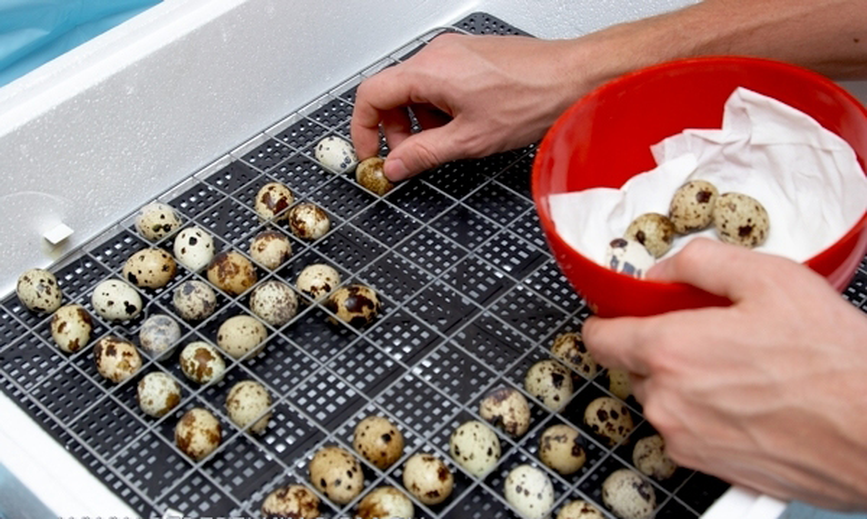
camera range to the speckled egg at (337, 474) ... 792mm
range to point (684, 415) ... 723mm
the quail egg at (740, 220) distance from lens ... 817mm
point (429, 13) depth (from camera) ... 1113mm
